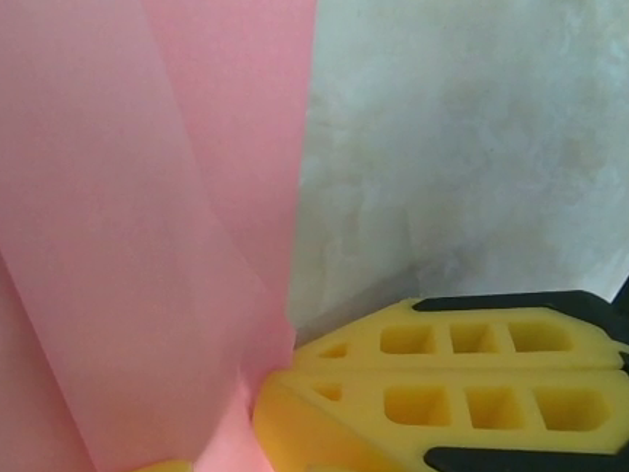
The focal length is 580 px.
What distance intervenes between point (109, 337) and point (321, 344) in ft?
0.138

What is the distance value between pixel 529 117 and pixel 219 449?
4.71 inches

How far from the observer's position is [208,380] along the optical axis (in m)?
0.100

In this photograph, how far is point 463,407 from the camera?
0.090 metres

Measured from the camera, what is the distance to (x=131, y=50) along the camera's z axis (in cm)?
8.2

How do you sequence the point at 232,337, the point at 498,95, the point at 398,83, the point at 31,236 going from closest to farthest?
the point at 31,236 → the point at 232,337 → the point at 398,83 → the point at 498,95

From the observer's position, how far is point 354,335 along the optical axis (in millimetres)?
113

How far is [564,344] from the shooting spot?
10.7 cm

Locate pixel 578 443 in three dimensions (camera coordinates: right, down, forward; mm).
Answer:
(36, 29, 82)

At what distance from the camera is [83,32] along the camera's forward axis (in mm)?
77

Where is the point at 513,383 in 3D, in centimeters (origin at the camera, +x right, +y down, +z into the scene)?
(3.2, 2.4, 9.5)

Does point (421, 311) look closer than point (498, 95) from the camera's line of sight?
Yes

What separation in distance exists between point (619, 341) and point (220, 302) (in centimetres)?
7.0

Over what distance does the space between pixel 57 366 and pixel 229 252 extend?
0.115 ft

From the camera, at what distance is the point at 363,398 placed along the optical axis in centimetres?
9.3

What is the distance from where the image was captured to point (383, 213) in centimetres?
13.0

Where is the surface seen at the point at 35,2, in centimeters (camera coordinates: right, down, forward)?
(-3.6, -3.0, 7.2)

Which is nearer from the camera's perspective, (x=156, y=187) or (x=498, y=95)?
(x=156, y=187)

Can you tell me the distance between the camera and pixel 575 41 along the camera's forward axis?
172 millimetres

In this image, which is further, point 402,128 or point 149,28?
point 402,128

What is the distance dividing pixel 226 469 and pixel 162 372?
2.7 cm

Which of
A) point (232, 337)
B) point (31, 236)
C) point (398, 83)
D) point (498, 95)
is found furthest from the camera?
point (498, 95)

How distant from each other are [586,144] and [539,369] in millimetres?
115
